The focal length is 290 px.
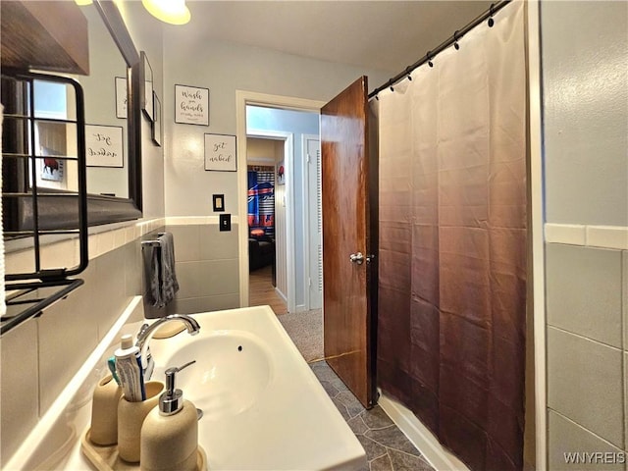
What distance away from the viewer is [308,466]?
1.59ft

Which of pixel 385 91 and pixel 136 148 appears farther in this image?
pixel 385 91

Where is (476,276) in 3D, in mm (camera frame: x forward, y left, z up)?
(1157, -638, -160)

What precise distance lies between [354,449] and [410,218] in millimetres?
1174

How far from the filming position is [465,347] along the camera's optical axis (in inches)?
47.6

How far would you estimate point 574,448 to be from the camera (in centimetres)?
88

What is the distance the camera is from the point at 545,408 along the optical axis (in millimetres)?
959

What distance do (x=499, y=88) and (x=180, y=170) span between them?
1713 millimetres

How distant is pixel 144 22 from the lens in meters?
1.34

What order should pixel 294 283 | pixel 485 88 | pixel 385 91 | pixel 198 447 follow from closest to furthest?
pixel 198 447, pixel 485 88, pixel 385 91, pixel 294 283

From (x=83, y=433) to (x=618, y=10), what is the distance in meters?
1.52

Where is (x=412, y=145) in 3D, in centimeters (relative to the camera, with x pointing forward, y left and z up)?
(148, -49, 45)

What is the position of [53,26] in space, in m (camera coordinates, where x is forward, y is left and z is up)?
(0.33, 0.29, 0.23)

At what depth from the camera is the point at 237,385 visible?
0.91 meters

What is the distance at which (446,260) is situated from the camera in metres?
1.27

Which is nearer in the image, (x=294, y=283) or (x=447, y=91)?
(x=447, y=91)

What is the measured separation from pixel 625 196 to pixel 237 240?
5.95 feet

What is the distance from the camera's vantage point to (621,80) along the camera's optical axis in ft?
2.48

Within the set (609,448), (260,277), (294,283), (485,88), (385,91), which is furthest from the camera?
(260,277)

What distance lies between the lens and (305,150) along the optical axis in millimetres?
3232

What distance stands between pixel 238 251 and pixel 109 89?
1332mm

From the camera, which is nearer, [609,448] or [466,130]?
[609,448]

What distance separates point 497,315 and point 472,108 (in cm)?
78
